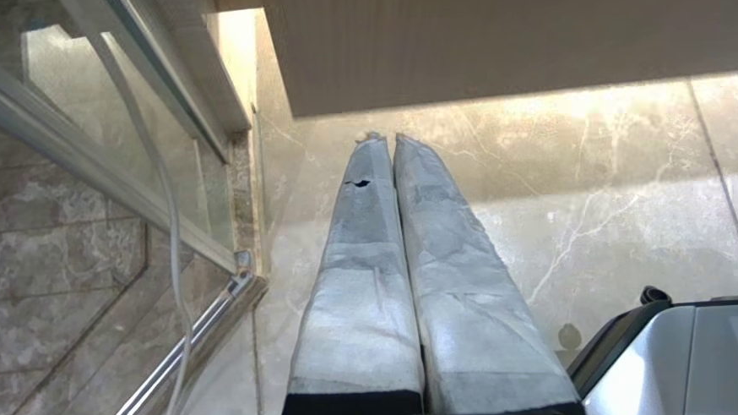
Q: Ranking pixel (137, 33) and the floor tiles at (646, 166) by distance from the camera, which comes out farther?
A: That would be the floor tiles at (646, 166).
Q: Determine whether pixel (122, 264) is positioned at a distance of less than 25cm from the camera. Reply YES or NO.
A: NO
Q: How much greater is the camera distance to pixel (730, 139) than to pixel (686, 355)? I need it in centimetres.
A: 27.6cm farther.
